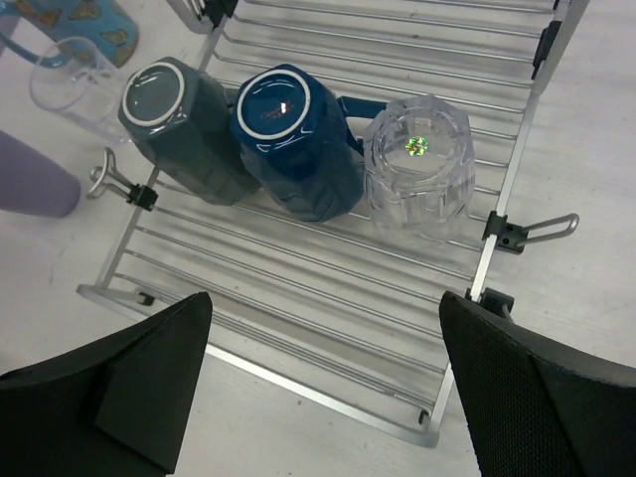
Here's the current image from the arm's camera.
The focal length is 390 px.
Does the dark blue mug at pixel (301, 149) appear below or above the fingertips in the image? above
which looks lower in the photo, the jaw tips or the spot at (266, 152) the jaw tips
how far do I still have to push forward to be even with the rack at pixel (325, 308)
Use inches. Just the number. 4.0
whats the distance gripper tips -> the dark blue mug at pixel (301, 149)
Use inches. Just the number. 4.4
